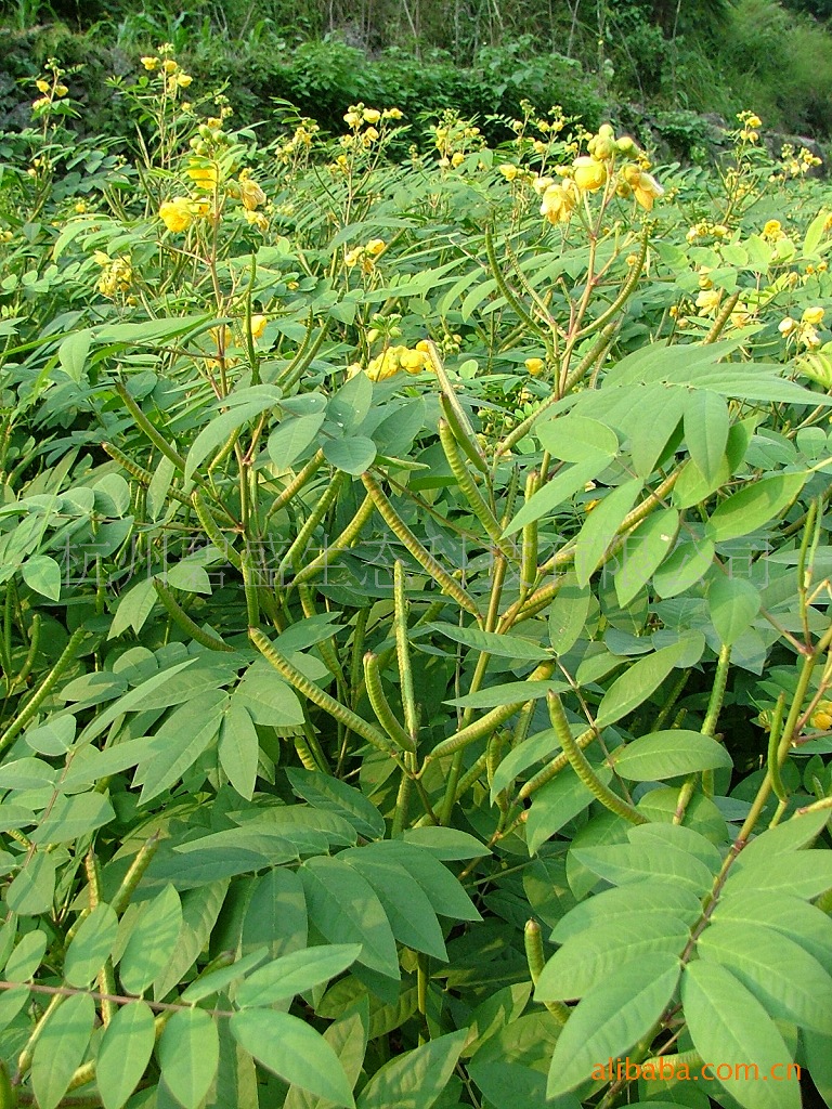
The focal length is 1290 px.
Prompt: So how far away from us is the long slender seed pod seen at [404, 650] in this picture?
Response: That's 754 millimetres.

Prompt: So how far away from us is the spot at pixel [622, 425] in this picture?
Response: That's 662 millimetres.

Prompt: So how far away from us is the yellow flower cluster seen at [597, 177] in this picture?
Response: That's 780 millimetres.

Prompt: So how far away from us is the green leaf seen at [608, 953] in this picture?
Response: That's 545 millimetres.

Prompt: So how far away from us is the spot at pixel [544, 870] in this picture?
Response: That's 755 millimetres.

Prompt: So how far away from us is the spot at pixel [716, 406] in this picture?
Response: That's 638 millimetres.

